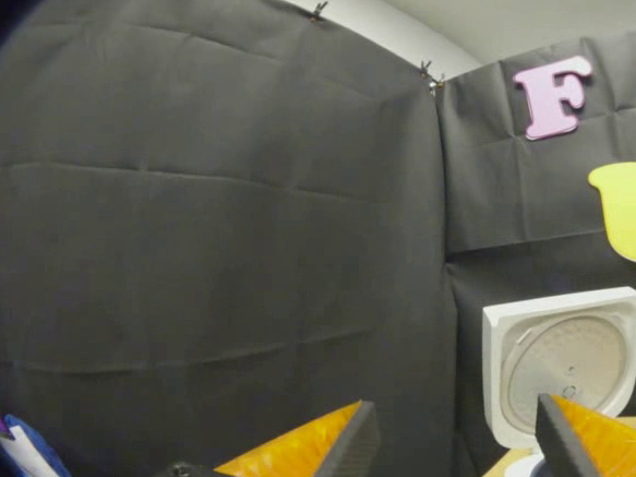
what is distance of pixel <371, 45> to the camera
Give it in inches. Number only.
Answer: 45.6
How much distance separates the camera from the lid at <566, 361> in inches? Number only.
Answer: 13.9
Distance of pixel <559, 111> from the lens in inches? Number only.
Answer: 34.3
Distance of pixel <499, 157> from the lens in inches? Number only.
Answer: 41.5
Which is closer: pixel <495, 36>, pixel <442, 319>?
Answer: pixel <442, 319>
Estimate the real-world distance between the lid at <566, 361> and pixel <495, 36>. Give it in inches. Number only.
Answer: 129.1
